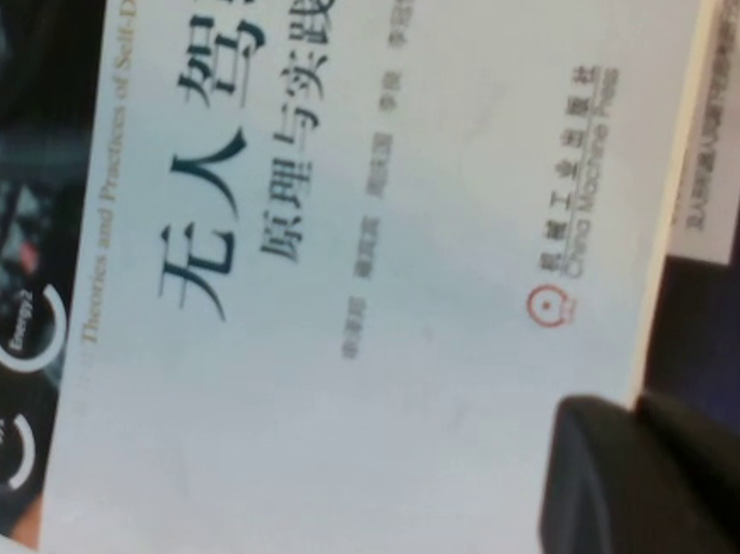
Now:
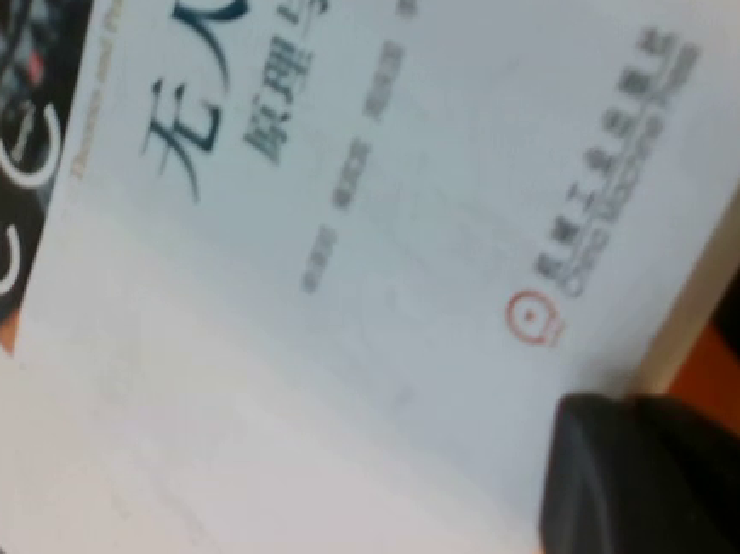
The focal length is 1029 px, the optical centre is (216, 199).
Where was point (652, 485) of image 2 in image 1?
on the gripper
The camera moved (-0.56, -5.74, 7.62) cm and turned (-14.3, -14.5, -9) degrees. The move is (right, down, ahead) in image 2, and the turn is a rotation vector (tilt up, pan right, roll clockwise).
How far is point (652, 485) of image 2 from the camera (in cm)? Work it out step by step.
In image 1: it moves with the camera, so can't triangulate
Depth ≈ 9.4 cm
